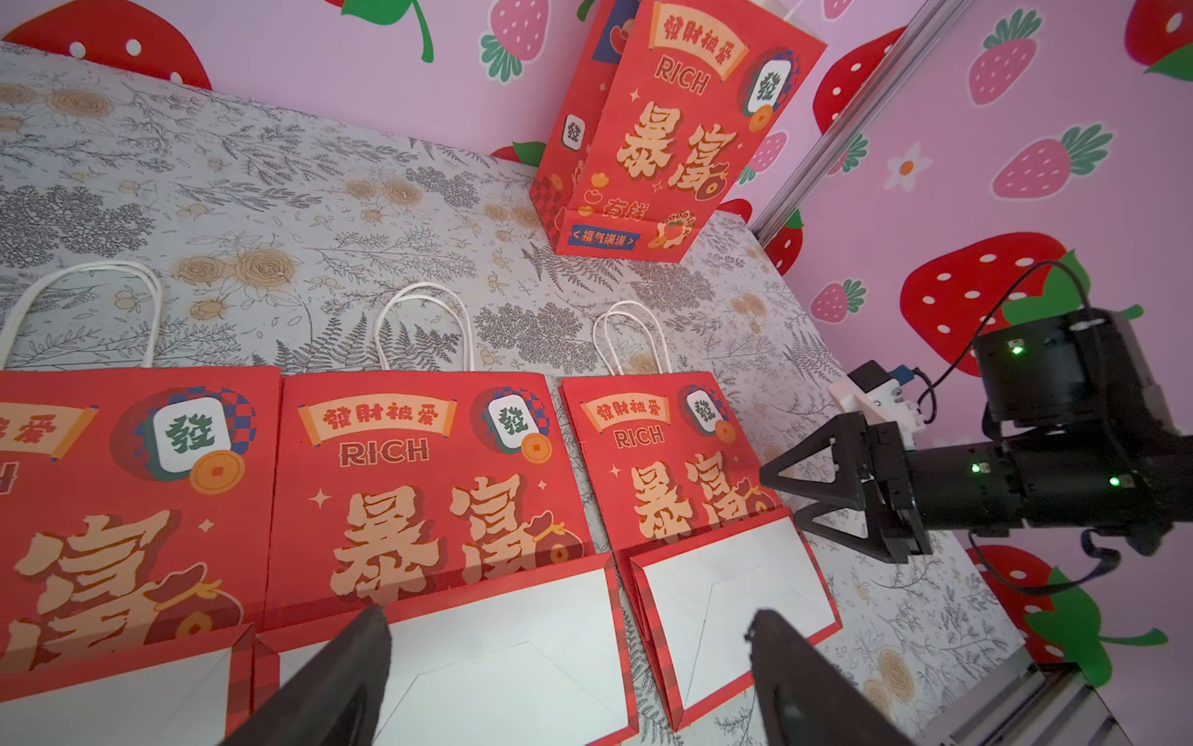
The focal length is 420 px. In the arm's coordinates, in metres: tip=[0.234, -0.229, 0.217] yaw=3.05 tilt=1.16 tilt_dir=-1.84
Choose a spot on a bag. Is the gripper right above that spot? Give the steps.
Bag: pixel (429, 495)
Spot straight below the gripper: (456, 688)
Gap right in the picture ≈ -0.037 m
Gap up in the picture ≈ 0.107 m
Picture right, in the arm's axes = (cos(yaw), sin(yaw)) = (cos(3.05), sin(3.05)) = (-0.996, 0.091)
Picture up, in the arm's axes = (-sin(yaw), cos(yaw)) = (-0.091, -0.996)
Move = gap right × picture right + gap up × picture up = -0.037 × (-0.996, 0.091) + 0.107 × (-0.091, -0.996) = (0.027, -0.110) m
Goal = tip + move = (0.234, -0.229) + (0.027, -0.110) = (0.261, -0.339) m
Distance to move = √(0.027² + (-0.110)²) = 0.113 m
Lined up (within 0.02 m)? 0.113 ≥ 0.02, so no
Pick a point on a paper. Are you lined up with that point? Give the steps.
Paper: pixel (752, 571)
Spot straight below the gripper: (456, 688)
Gap right in the picture ≈ 0.242 m
Gap up in the picture ≈ 0.087 m
Picture right, in the arm's axes = (cos(yaw), sin(yaw)) = (cos(3.05), sin(3.05)) = (-0.996, 0.091)
Picture up, in the arm's axes = (-sin(yaw), cos(yaw)) = (-0.091, -0.996)
Move = gap right × picture right + gap up × picture up = 0.242 × (-0.996, 0.091) + 0.087 × (-0.091, -0.996) = (-0.249, -0.065) m
Goal = tip + move = (0.234, -0.229) + (-0.249, -0.065) = (-0.015, -0.294) m
Distance to move = √((-0.249)² + (-0.065)²) = 0.257 m
Lined up (within 0.02 m)? 0.257 ≥ 0.02, so no
